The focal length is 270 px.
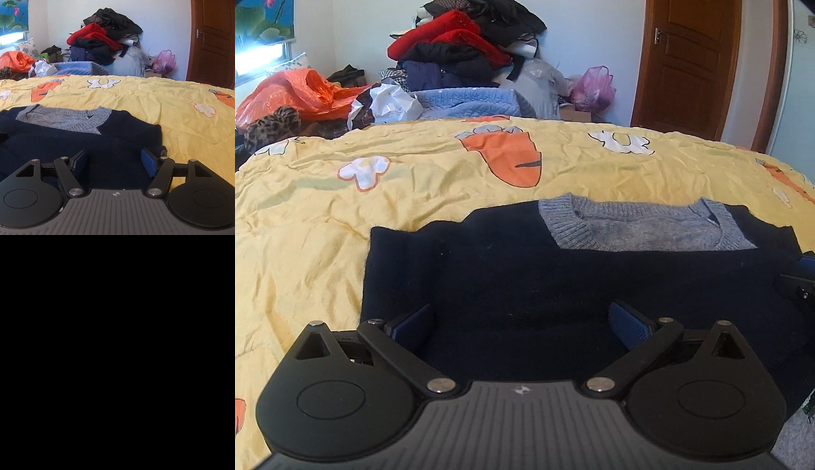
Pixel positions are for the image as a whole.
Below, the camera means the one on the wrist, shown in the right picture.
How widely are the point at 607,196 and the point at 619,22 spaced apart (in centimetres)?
207.1

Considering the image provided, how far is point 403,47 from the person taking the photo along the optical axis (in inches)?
44.78

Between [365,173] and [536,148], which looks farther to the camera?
[536,148]

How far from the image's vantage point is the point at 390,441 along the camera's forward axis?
0.038 m

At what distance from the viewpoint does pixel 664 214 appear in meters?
0.223

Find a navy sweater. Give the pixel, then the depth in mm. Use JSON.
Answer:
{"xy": [526, 275], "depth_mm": 160}

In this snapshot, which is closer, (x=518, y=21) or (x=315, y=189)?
(x=315, y=189)

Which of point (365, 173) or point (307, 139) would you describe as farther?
point (307, 139)

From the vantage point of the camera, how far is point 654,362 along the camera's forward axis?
0.068m

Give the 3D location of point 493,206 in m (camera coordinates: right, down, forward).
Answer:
(-0.023, -0.029, 0.221)

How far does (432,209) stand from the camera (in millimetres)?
214

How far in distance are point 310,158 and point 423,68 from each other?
112.3 cm

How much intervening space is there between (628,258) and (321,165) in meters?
0.354

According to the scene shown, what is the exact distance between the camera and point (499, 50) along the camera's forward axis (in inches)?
49.78

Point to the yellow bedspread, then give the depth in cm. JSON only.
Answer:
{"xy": [325, 224], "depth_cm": 19.0}

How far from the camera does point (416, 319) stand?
11.4 cm

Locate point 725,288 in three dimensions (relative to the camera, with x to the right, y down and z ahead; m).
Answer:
(0.136, 0.032, 0.142)

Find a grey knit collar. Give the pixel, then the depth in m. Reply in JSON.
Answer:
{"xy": [644, 228], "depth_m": 0.205}

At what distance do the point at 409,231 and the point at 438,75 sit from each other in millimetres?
1261

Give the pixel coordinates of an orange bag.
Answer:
(297,94)

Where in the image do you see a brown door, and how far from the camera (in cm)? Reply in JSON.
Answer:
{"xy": [692, 65], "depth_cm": 149.1}

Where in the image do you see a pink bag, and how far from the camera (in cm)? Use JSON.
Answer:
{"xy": [594, 90], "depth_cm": 153.7}

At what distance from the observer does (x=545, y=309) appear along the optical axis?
0.141m
